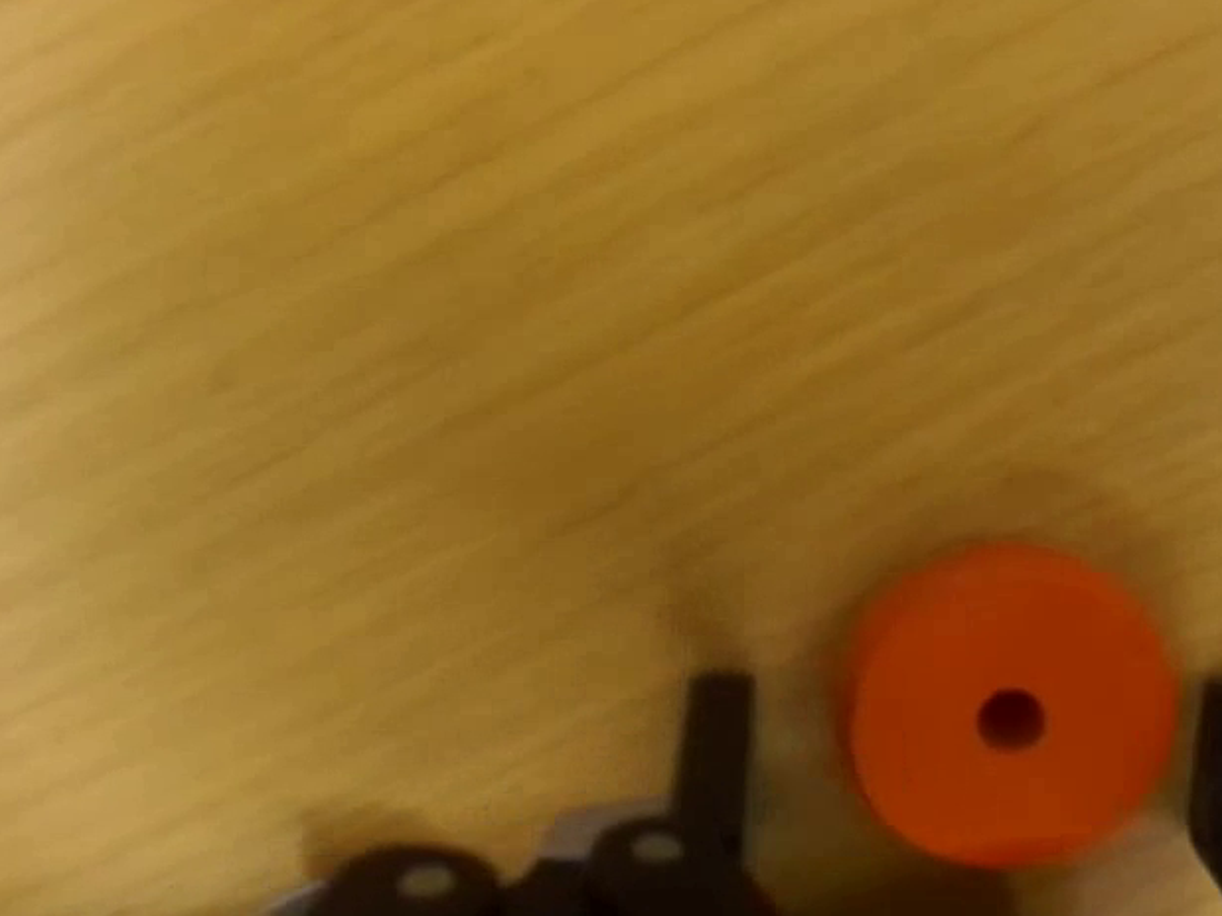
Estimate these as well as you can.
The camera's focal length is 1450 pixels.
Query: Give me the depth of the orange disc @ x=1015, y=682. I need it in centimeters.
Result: Relative to the camera, the orange disc @ x=1015, y=682 sits at a depth of 15.5 centimeters.
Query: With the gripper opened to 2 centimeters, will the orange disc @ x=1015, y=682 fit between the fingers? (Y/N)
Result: N
